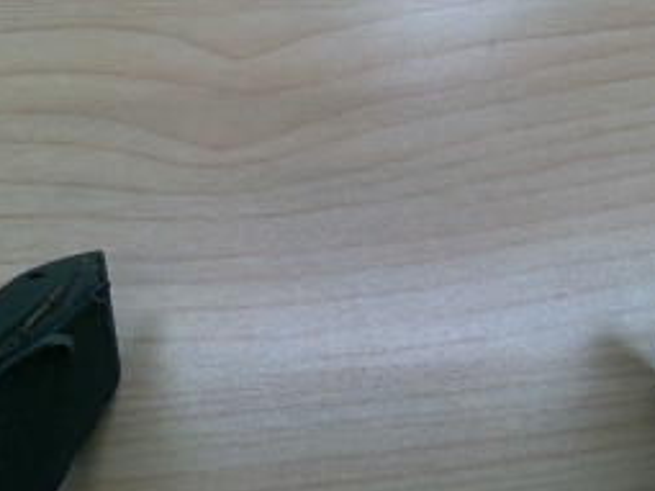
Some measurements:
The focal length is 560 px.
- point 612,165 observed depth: 11.7 centimetres
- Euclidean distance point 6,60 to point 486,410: 12.9 centimetres
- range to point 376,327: 10.4 centimetres
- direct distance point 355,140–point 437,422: 6.0 centimetres
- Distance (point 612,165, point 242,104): 8.0 centimetres
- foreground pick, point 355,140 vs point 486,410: Point 486,410
